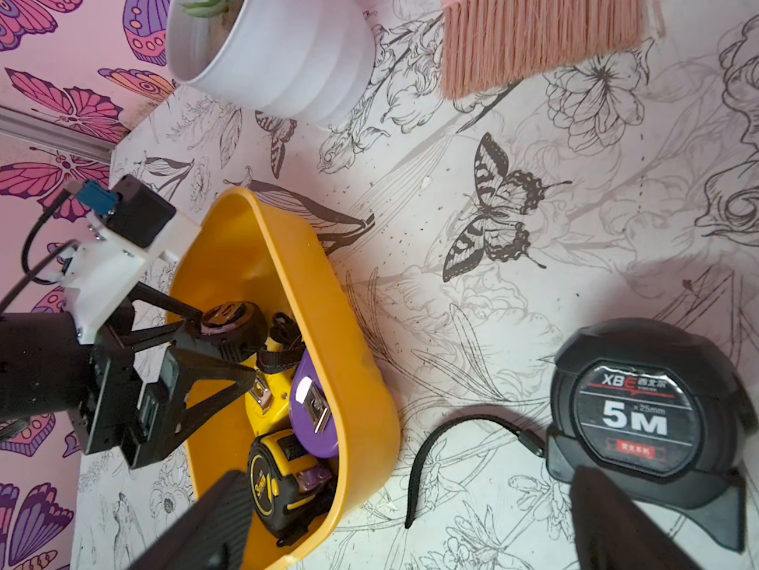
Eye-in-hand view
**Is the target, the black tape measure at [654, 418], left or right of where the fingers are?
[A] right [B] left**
[A] right

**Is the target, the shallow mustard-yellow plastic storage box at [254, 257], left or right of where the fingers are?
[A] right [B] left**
[B] left

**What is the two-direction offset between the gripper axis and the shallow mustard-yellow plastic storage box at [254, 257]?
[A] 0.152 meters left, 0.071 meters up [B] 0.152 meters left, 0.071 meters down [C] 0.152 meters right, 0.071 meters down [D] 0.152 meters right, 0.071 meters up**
[B] 0.152 meters left, 0.071 meters down

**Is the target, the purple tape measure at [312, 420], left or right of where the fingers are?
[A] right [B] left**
[B] left

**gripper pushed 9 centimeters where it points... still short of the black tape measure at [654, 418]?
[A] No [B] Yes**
[A] No

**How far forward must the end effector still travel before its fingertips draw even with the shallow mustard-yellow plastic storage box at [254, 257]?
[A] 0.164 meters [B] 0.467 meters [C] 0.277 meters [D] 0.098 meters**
[C] 0.277 meters

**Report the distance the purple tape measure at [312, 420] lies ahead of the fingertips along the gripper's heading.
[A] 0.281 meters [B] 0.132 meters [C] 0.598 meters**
[B] 0.132 meters

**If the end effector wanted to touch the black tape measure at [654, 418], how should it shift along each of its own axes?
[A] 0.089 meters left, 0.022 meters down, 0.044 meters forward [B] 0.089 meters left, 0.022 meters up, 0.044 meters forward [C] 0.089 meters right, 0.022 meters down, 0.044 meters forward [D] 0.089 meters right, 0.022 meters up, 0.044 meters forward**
[C] 0.089 meters right, 0.022 meters down, 0.044 meters forward

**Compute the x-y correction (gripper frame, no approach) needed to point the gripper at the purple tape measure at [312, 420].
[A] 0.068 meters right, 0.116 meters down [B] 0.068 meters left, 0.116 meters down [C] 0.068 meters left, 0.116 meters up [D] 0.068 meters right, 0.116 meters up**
[B] 0.068 meters left, 0.116 meters down

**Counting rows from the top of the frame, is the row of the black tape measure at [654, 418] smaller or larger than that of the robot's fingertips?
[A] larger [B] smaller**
[B] smaller

